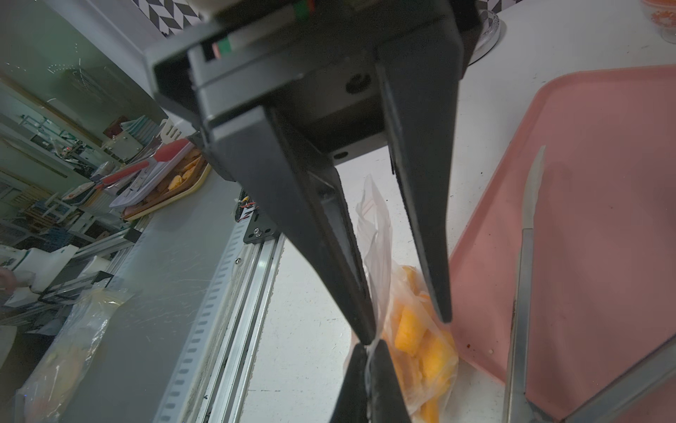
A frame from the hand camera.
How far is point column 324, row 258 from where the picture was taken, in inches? about 3.2 in
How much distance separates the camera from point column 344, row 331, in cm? about 23.3 cm
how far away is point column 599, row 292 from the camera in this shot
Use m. about 0.162 m
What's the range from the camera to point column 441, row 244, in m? about 0.082 m
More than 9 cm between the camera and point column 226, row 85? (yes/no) no
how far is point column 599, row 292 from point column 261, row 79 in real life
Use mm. about 231 mm
